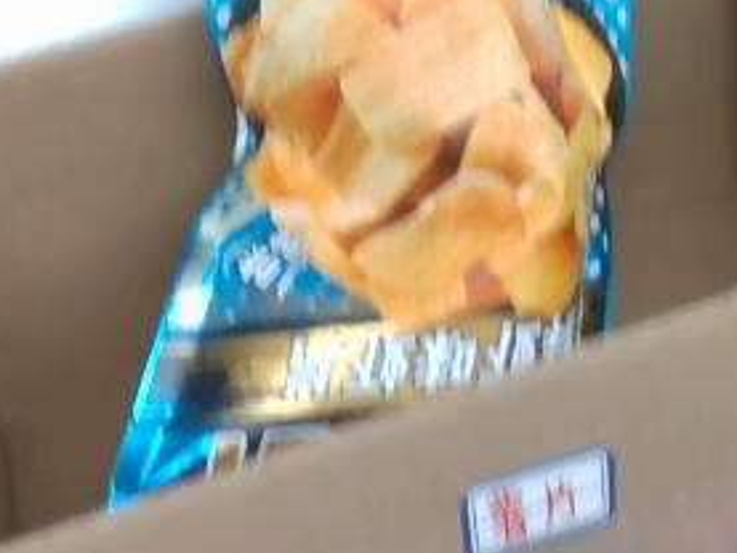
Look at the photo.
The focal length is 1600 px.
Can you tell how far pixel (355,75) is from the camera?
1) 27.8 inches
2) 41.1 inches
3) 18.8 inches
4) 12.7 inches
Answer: 3
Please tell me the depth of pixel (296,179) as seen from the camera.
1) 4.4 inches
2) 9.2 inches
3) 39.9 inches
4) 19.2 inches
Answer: 4
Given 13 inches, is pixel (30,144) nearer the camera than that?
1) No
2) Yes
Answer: 1
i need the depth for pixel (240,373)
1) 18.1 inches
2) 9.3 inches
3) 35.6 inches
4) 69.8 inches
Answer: 1
